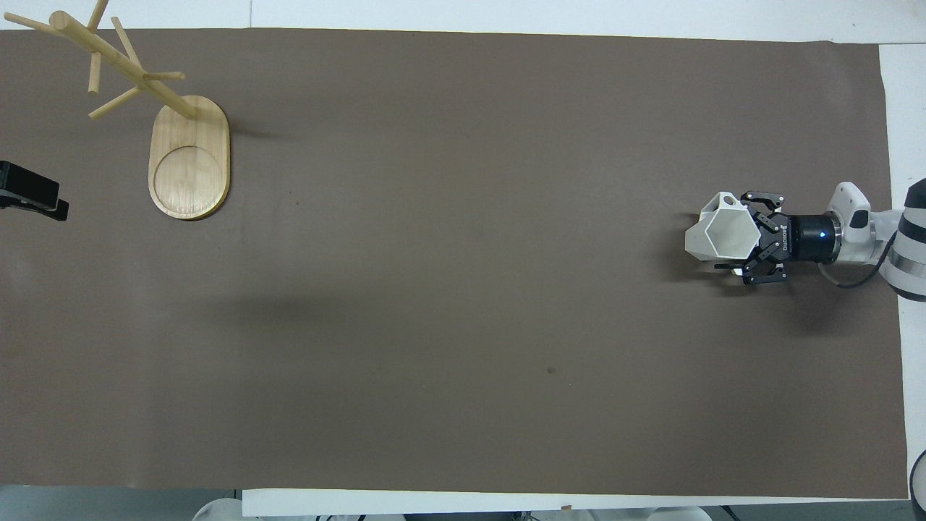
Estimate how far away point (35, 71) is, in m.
0.886
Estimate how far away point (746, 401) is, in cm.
83.8
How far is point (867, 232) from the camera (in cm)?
73.3
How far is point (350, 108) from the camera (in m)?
0.877
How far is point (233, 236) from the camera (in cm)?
84.9
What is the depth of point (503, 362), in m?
0.838
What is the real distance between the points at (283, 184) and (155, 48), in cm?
34.4
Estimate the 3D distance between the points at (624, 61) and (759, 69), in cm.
24.3
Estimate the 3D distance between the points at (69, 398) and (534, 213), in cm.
84.5
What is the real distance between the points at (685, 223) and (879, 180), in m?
0.359
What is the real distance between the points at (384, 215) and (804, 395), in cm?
78.1
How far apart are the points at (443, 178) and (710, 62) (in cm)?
52.4
